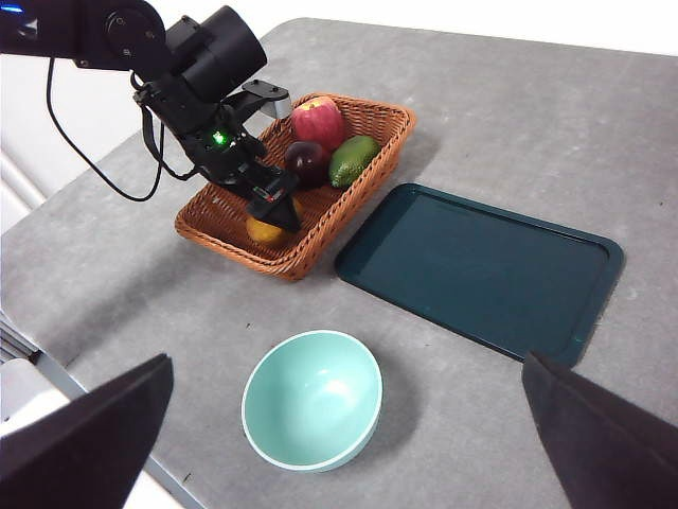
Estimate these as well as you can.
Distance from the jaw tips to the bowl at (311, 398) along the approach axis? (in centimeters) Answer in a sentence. Projected onto the approach axis, the distance from the fingertips to the bowl at (311, 398) comes to 25.7 cm.
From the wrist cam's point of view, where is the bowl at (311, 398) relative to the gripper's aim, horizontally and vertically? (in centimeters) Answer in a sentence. Pointing the fingers straight at the bowl at (311, 398) calls for a shift of 3.3 cm left and 21.1 cm down.
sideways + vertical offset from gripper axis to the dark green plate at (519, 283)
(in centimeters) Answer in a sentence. To line the gripper up with the dark green plate at (519, 283) in its own frame, it should move 17.0 cm right and 12.8 cm down.
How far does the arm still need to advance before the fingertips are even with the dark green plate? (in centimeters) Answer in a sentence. The fingertips would draw even with the dark green plate after a forward move of 32.7 cm.
